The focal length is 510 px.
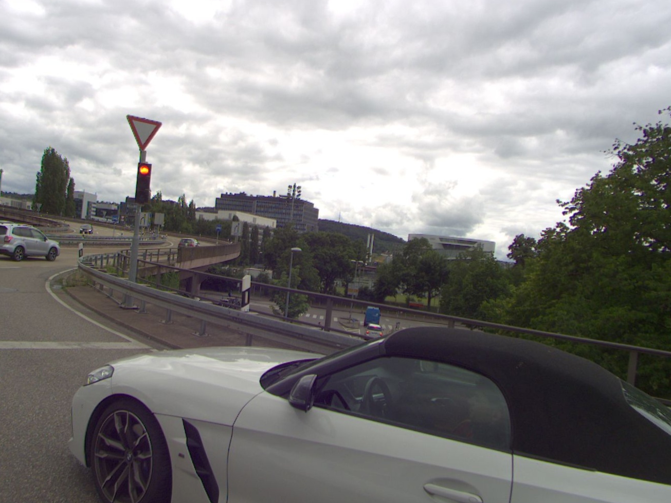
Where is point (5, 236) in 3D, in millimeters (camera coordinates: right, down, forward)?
(-14863, -679, 21341)

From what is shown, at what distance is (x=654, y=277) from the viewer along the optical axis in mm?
15170

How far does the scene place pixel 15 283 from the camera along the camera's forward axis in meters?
14.2

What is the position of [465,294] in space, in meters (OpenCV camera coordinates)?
(13.18, 4.31, 54.16)

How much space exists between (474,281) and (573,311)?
3798 centimetres

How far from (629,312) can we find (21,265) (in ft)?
74.0

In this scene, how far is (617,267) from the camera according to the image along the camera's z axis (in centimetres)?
1562

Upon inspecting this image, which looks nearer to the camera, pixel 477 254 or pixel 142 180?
pixel 142 180

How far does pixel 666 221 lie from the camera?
1613 cm

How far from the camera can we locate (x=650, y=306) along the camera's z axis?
49.6 ft

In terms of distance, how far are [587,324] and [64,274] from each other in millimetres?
18638

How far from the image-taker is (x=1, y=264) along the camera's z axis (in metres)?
19.9

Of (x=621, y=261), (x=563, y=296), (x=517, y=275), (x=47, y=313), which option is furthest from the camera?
(x=517, y=275)

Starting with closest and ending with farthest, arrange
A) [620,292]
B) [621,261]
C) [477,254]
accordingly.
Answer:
[621,261] → [620,292] → [477,254]

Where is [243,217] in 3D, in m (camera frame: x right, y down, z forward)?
(-11.00, -3.90, 59.80)

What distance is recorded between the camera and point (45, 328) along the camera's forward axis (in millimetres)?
7964

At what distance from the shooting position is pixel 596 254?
15657 mm

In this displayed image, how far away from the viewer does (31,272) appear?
18302mm

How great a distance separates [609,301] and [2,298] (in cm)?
1760

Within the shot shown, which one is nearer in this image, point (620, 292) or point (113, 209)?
point (620, 292)

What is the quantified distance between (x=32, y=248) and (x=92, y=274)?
40.4ft

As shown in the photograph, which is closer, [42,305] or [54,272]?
[42,305]

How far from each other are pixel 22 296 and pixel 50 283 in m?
4.32
